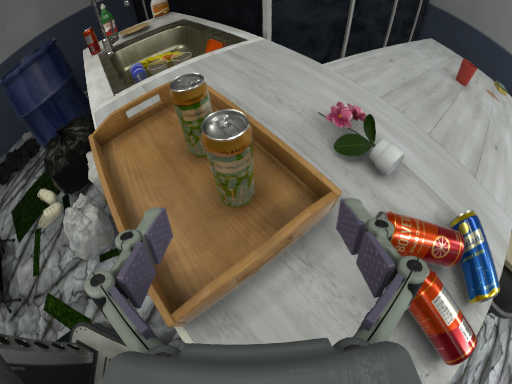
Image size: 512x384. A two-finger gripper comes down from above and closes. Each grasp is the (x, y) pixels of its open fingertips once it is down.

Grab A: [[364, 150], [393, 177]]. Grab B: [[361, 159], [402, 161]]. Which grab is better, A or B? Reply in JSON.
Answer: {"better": "A", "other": "blocked"}

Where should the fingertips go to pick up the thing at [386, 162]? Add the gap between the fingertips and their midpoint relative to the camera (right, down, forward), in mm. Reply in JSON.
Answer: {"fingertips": [[370, 142], [396, 180]], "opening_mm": 84, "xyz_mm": [216, -54, 347]}

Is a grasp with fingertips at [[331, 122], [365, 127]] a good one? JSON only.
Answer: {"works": false, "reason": "finger_hits_object"}

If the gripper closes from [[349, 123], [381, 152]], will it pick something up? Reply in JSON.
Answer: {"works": false, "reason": "finger_hits_object"}

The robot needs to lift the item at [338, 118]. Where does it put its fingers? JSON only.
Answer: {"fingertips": [[320, 119], [355, 130]]}

